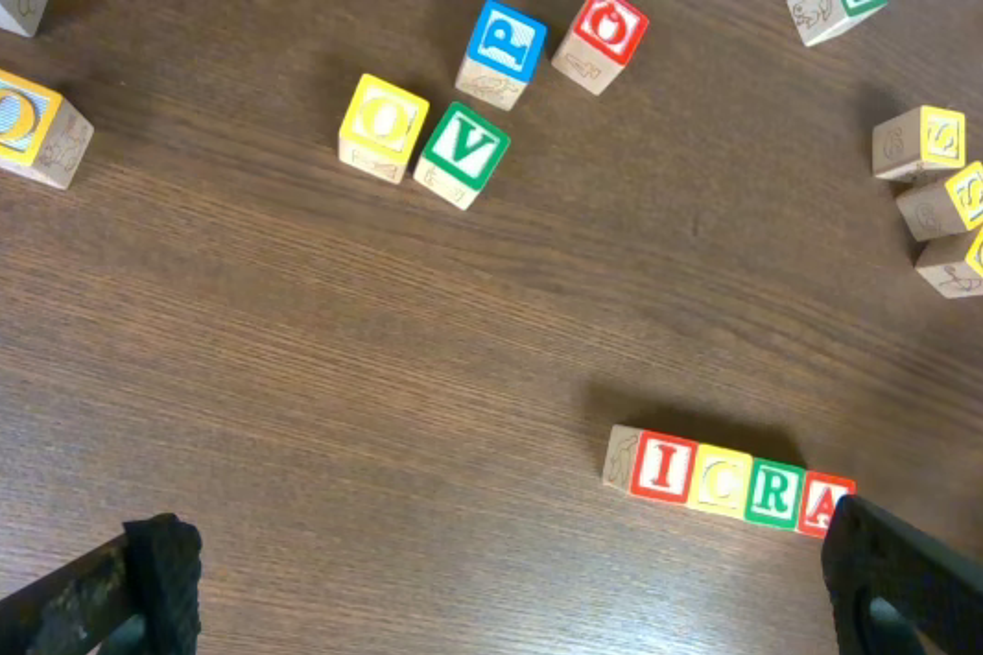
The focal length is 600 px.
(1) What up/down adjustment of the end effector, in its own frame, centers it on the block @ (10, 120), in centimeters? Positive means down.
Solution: -4.7
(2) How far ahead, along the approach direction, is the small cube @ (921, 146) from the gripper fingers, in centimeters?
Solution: 26.2
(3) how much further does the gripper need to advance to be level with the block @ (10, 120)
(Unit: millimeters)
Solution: 157
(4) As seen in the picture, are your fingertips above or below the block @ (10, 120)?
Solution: below
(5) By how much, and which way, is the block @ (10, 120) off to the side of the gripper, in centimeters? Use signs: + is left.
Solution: 17.5
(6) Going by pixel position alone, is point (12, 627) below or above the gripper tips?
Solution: below
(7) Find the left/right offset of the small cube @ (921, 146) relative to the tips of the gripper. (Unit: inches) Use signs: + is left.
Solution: -9.1
